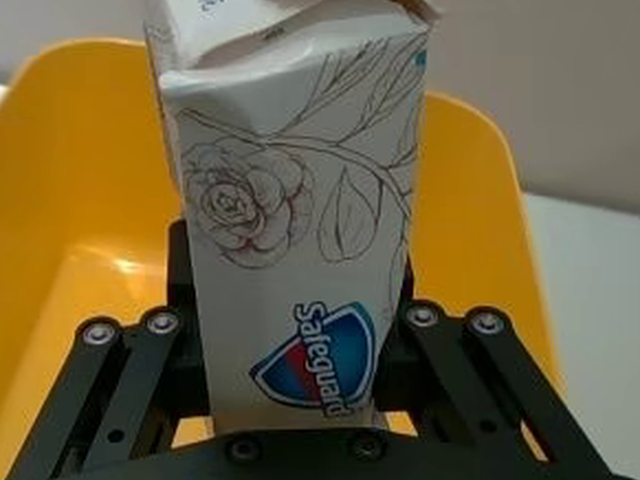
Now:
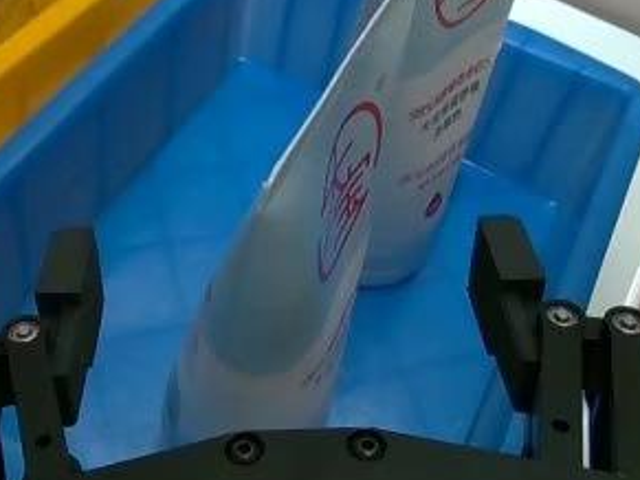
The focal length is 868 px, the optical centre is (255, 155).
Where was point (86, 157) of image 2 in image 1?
out of view
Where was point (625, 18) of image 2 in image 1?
hidden
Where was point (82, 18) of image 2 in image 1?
out of view
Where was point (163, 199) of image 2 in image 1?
out of view
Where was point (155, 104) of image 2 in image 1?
out of view
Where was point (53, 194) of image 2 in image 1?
out of view
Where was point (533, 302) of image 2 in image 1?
on the gripper
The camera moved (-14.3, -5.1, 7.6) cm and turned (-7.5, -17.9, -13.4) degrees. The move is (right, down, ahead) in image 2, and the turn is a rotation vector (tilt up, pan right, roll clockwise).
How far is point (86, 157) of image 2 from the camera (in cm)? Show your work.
Match in image 1: out of view, so can't triangulate
Depth ≈ 30.4 cm
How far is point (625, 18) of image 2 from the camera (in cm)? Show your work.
Match in image 1: hidden, so can't triangulate
Depth ≈ 46.9 cm
